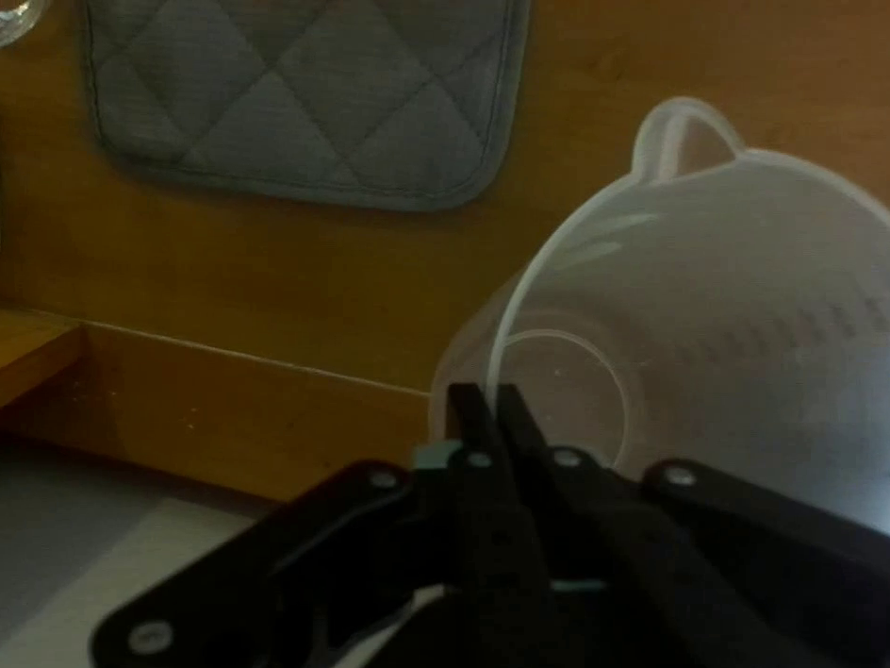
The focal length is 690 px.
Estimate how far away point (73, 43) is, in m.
0.337
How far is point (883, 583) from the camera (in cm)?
9.5
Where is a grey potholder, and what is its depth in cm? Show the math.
Pixel: (309, 100)
Edges: (90, 105), (513, 105)
Size in the image = 513 - 90 = 423 px
Physical size ≈ 20.4 cm
Depth = focal length * physical size / size in the image = 690 * 20.4 / 423 = 33.3 cm
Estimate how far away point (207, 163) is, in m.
0.334
